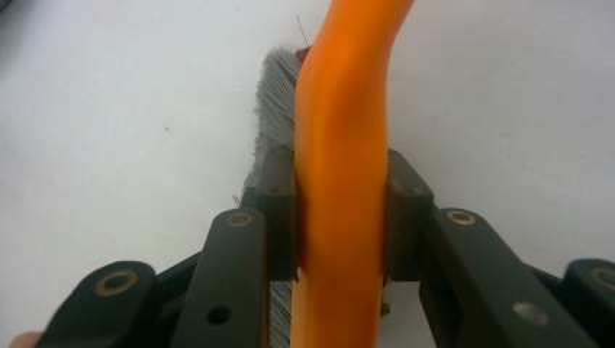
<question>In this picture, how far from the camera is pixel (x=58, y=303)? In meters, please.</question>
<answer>0.193 m from the camera.</answer>
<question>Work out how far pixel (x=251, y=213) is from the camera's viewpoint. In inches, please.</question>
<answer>Maybe 2.9 in.</answer>
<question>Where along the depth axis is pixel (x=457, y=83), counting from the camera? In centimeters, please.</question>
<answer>Close to 11.1 cm.</answer>
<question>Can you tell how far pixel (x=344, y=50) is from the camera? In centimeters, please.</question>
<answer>I'd estimate 6.5 cm.</answer>
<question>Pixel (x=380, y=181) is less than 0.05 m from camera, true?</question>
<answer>no</answer>
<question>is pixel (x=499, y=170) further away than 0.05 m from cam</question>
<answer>yes</answer>
